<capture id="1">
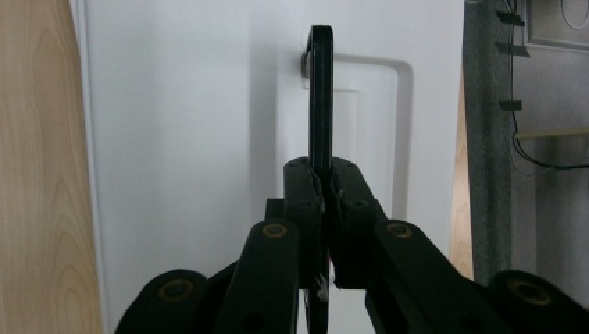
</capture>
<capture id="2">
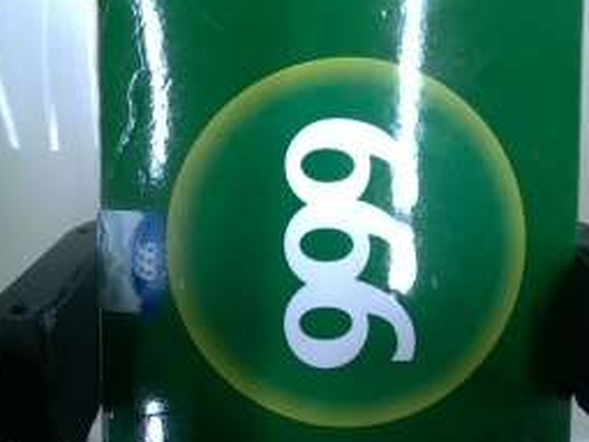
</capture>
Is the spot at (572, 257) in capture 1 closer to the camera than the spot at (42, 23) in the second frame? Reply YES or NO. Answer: NO
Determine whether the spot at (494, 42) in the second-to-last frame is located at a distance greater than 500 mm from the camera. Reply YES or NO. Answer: YES
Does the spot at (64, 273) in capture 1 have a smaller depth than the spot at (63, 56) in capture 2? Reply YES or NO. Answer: NO
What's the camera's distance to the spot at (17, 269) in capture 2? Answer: Around 205 mm
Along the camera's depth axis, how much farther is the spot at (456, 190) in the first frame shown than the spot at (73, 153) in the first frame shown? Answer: Around 145 mm
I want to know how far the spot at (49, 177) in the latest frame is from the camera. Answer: Around 206 mm
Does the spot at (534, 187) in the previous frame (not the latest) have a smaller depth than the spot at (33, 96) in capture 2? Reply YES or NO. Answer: NO
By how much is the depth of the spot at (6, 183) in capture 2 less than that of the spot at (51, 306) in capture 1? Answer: 55 mm
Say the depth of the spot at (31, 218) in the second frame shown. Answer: Around 206 mm
